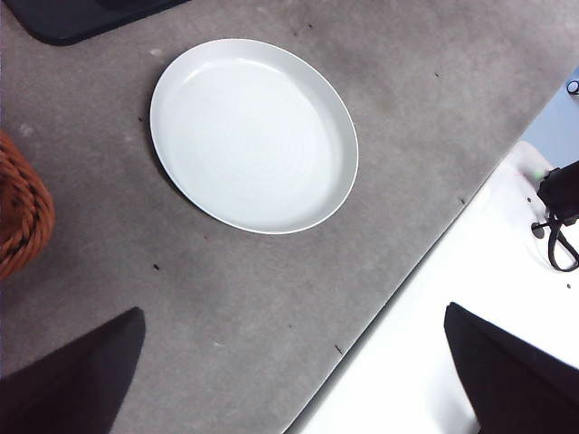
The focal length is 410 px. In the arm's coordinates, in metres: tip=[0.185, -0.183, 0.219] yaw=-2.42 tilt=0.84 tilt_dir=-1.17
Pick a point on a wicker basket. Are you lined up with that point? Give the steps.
Wicker basket: at (27, 212)
Spot straight below the gripper: (206, 369)
Error right in the image ≈ -0.114 m
Error up in the image ≈ 0.074 m
Image right, in the arm's axes = (cos(yaw), sin(yaw)) = (cos(-2.42), sin(-2.42)) = (-0.751, -0.661)
Image up, in the arm's axes = (-sin(yaw), cos(yaw)) = (0.661, -0.751)
Move = error right × image right + error up × image up = -0.114 × (-0.751, -0.661) + 0.074 × (0.661, -0.751) = (0.135, 0.020) m
New position = tip + move = (0.185, -0.183) + (0.135, 0.020) = (0.320, -0.163) m
Distance to move = √(0.135² + 0.020²) = 0.136 m
Lined up (within 0.02 m)? 0.136 ≥ 0.02, so no
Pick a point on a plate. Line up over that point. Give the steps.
Plate: at (254, 133)
Spot straight below the gripper: (206, 369)
Error right in the image ≈ 0.023 m
Error up in the image ≈ 0.199 m
Image right, in the arm's axes = (cos(yaw), sin(yaw)) = (cos(-2.42), sin(-2.42)) = (-0.751, -0.661)
Image up, in the arm's axes = (-sin(yaw), cos(yaw)) = (0.661, -0.751)
Move = error right × image right + error up × image up = 0.023 × (-0.751, -0.661) + 0.199 × (0.661, -0.751) = (0.114, -0.165) m
New position = tip + move = (0.185, -0.183) + (0.114, -0.165) = (0.299, -0.348) m
Distance to move = √(0.114² + (-0.165)²) = 0.201 m
Already lined up (within 0.02 m)? 0.201 ≥ 0.02, so no
